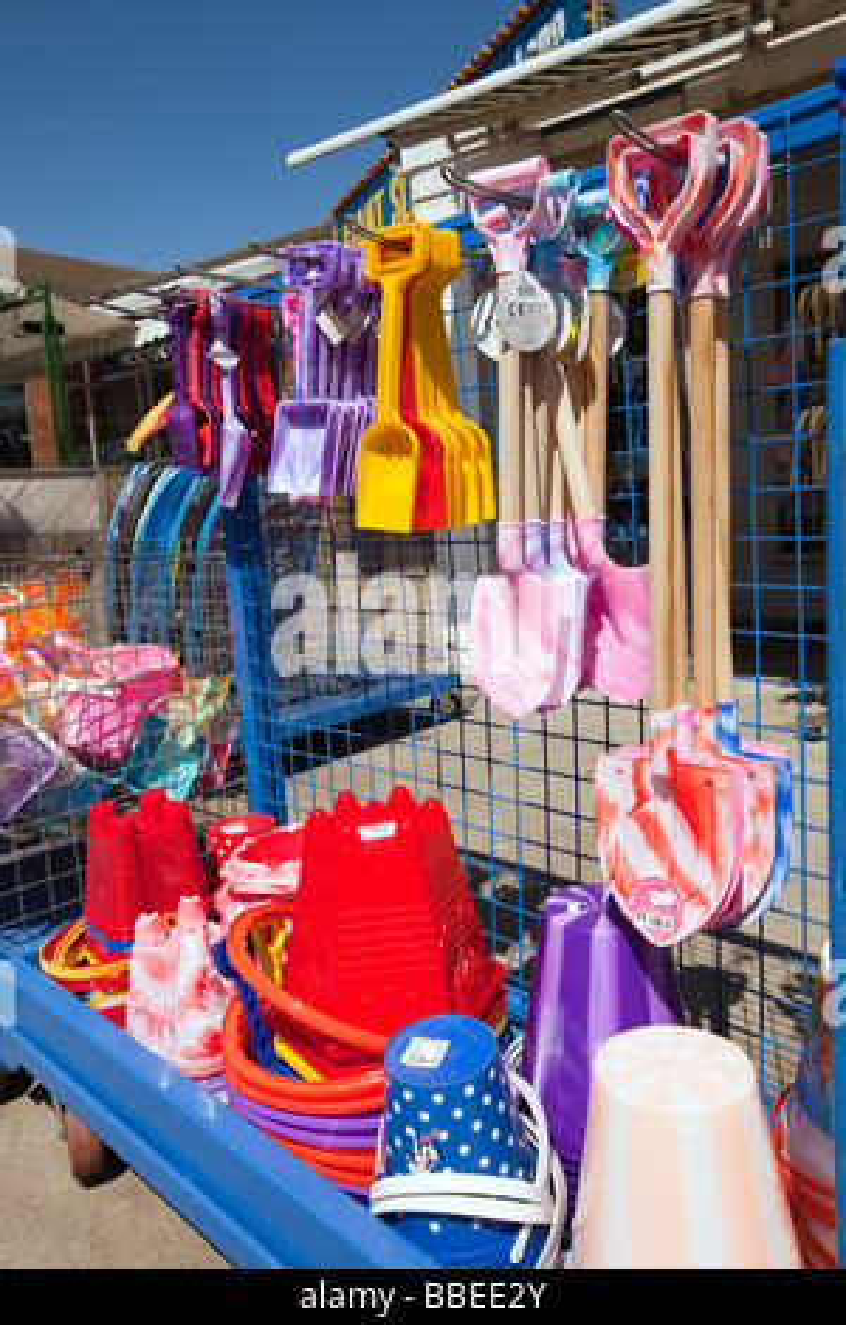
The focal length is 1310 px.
[request] Please tell me the depth of the plastic beach spade at (x=664, y=785) as seen from the camera. Answer in mm.
[reply] 989 mm.
[request] What is the length of the plastic beach spade at (x=664, y=785) at its widest or tallest, whichever is longer? Answer in mm.
[reply] 606 mm.
[request] How far do you reckon the wooden spade handle at (x=664, y=500) is from the purple plastic cup at (x=587, y=1005)? Answer in mm.
[reply] 391 mm.
[request] the polka dot bucket how wide
Answer in mm.
[reply] 124 mm.
